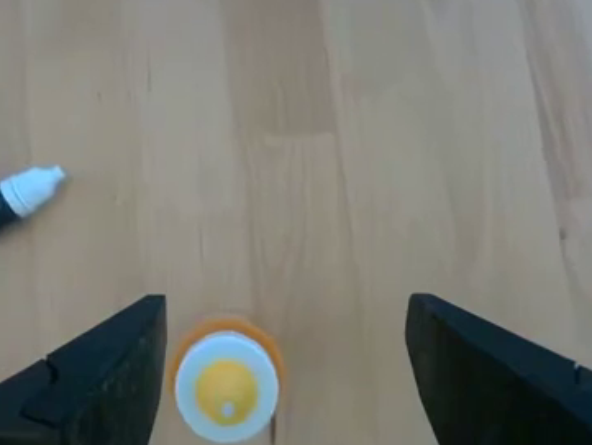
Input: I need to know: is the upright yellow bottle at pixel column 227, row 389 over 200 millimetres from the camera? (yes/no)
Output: No
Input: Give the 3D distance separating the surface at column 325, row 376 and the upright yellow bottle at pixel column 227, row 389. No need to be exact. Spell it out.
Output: One hundred eleven millimetres
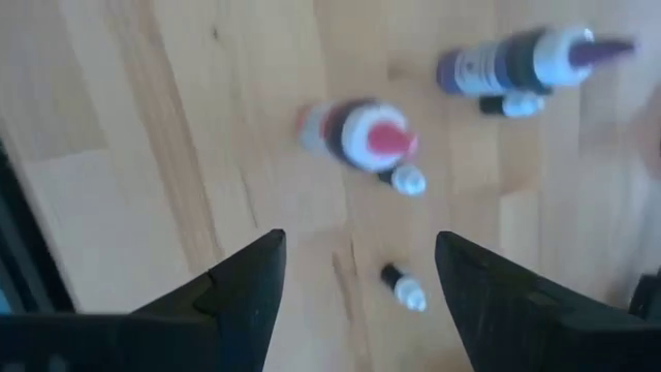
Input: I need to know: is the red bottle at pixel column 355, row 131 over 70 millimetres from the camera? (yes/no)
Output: Yes
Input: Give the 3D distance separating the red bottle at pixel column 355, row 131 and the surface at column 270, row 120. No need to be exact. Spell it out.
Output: Ninety-six millimetres
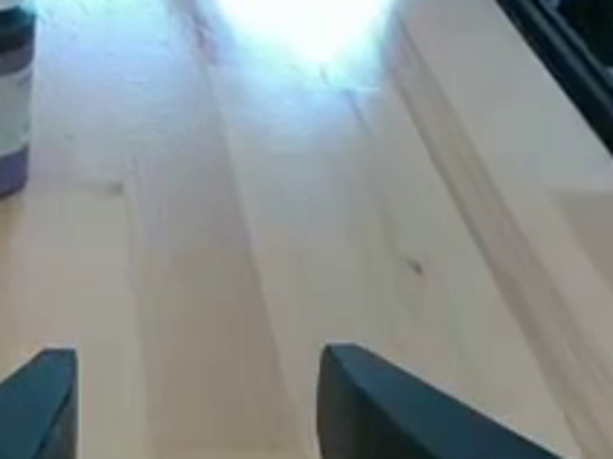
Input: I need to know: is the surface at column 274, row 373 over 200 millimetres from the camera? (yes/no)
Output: Yes
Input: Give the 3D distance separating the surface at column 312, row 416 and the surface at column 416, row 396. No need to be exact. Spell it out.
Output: Two hundred twenty-five millimetres
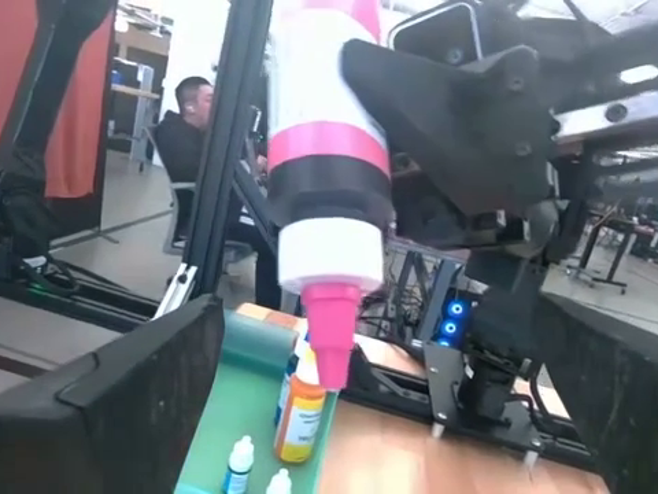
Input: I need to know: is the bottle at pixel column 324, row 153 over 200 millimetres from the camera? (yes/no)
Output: No
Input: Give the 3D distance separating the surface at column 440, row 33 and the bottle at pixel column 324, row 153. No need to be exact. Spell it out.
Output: One hundred thirty-three millimetres
